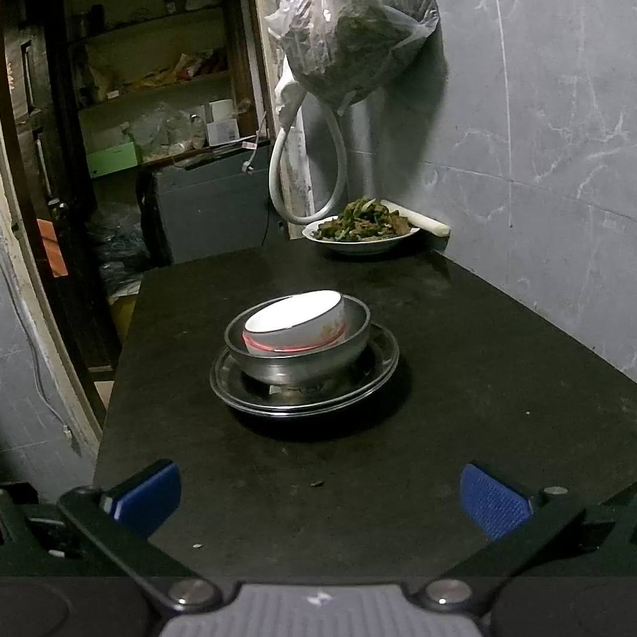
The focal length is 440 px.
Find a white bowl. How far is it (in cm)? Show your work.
Location: (300, 322)
Edge pixels: (242, 333), (344, 314)
Apparent span = √((344 - 242)² + (333 - 314)²) = 104 px
Actual span ≈ 8.5 cm
Distance from the camera = focal length · actual span / apparent span = 440 · 8.5 / 104 = 36.0 cm
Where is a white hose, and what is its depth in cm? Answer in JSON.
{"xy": [287, 122], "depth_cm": 81.3}
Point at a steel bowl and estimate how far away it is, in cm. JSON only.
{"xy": [303, 367], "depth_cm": 34.1}
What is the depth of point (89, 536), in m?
0.065
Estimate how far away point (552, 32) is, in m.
0.304
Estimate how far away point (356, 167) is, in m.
0.929
